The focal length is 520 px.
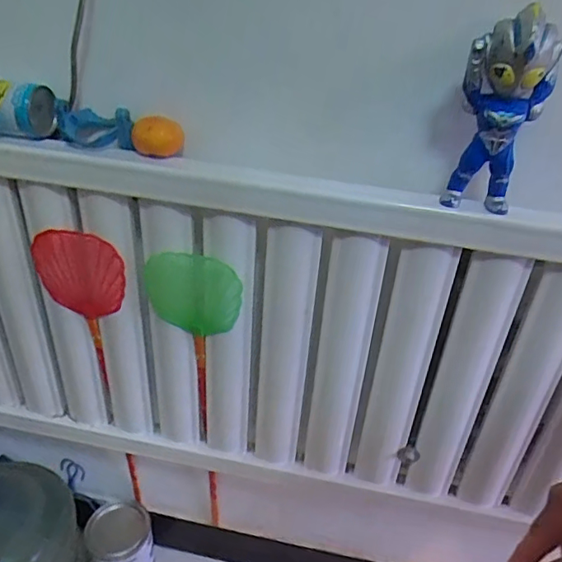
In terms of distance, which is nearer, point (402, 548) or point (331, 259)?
point (331, 259)

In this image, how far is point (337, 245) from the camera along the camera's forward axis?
63.2 cm

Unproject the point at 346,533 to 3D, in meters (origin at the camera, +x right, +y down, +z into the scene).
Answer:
(0.130, 0.502, 1.033)

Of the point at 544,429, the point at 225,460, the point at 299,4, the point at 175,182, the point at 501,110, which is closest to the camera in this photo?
the point at 299,4

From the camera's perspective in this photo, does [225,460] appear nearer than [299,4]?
No

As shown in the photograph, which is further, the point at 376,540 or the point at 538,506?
the point at 376,540

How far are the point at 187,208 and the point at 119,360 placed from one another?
0.308 m

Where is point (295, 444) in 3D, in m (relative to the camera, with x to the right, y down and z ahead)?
(0.023, 0.266, 0.846)

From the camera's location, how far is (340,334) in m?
0.739

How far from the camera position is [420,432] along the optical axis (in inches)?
31.46

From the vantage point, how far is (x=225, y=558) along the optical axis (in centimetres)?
114.1

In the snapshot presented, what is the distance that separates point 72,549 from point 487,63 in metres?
0.989

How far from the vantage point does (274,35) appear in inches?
17.05

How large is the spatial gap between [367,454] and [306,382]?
0.158m

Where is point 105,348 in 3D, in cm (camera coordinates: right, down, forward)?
(-27.0, 10.4, 79.9)

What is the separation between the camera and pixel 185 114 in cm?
69.6

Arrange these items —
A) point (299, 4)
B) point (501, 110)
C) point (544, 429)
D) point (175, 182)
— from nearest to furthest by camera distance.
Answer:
point (299, 4) < point (501, 110) < point (175, 182) < point (544, 429)

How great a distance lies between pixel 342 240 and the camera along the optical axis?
624mm

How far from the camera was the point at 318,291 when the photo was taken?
2.276ft

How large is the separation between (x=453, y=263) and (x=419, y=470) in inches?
14.82

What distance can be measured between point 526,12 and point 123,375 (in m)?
0.711

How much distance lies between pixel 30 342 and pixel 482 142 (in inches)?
28.19

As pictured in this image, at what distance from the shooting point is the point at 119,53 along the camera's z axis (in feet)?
2.111
